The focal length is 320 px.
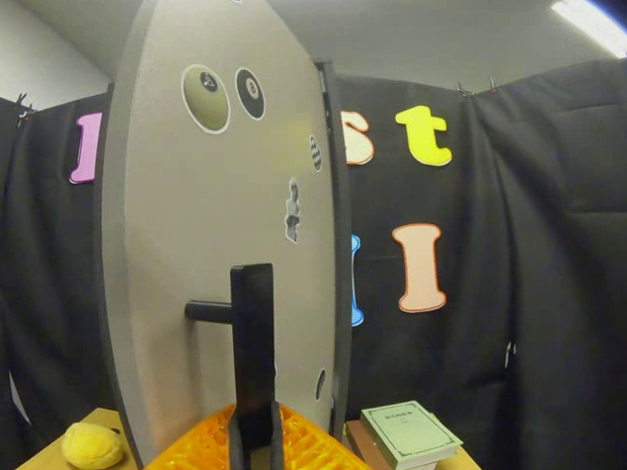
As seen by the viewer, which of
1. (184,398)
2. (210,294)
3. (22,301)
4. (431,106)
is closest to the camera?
(184,398)

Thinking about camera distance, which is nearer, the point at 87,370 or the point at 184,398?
the point at 184,398

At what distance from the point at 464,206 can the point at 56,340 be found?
139.4cm

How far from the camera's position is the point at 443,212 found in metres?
0.983

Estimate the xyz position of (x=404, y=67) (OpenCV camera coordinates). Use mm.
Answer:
(412, -807, 1130)

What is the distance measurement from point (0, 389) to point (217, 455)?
119.3 cm

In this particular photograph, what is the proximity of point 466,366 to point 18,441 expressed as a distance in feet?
5.390

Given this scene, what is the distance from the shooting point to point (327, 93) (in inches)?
17.02

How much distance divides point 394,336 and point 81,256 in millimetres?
959

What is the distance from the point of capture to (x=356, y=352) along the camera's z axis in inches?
33.23

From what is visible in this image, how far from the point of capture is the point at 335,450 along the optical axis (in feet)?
0.288

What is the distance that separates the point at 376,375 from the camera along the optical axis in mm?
844

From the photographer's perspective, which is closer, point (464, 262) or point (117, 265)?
point (117, 265)

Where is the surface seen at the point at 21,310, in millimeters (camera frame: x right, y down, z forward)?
(-879, 227, 627)

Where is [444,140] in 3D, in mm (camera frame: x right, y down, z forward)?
(490, -401, 1053)

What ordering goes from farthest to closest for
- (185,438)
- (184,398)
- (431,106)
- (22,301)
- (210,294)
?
(431,106) → (22,301) → (210,294) → (184,398) → (185,438)

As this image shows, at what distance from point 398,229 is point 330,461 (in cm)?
90.0

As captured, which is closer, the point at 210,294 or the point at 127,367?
the point at 127,367

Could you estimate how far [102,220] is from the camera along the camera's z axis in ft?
0.322

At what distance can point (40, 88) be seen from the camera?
779 millimetres

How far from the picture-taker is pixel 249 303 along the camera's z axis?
4.44 inches

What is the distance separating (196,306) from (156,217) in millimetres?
46

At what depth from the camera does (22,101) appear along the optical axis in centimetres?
74.2
